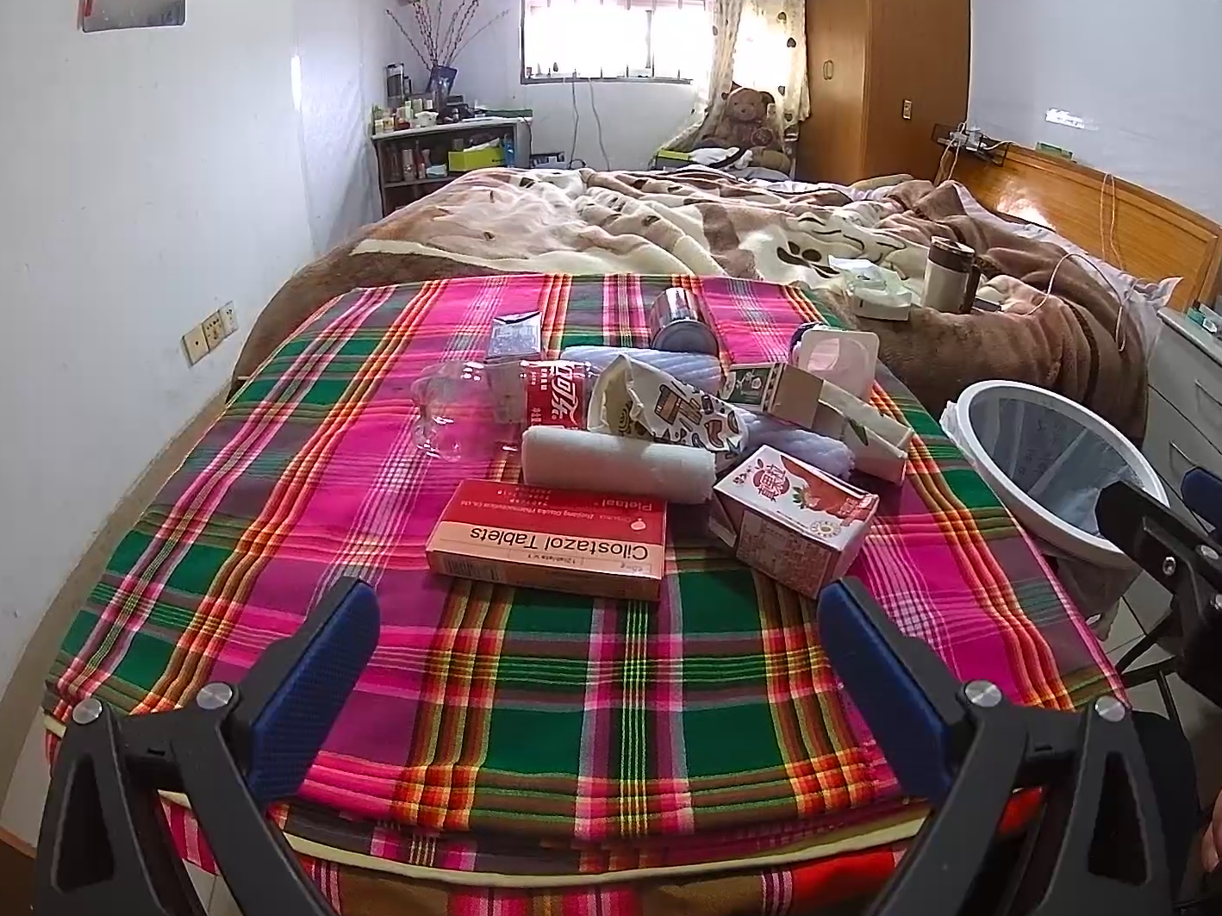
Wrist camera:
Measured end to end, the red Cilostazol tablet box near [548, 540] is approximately 11 centimetres.
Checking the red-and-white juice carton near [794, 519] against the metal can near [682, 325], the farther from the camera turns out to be the metal can.
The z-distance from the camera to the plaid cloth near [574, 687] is 19 centimetres.
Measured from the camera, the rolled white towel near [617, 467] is 27 centimetres away.
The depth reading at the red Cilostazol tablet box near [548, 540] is 24 centimetres.
